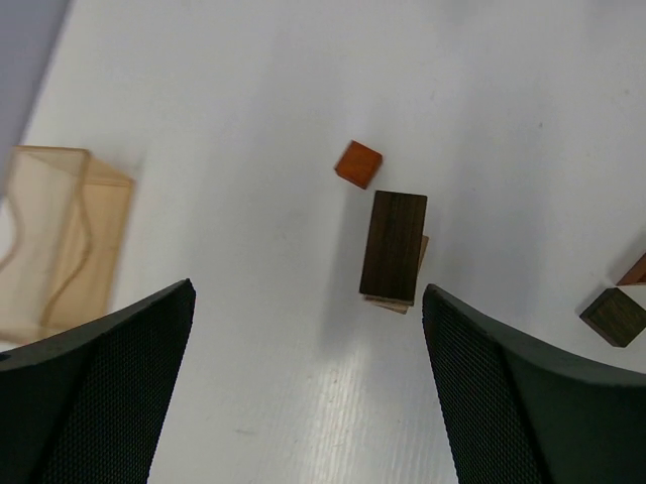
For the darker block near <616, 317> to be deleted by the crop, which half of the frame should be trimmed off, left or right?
Right.
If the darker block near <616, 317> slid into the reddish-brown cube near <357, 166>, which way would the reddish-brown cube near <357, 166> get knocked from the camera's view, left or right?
Left.
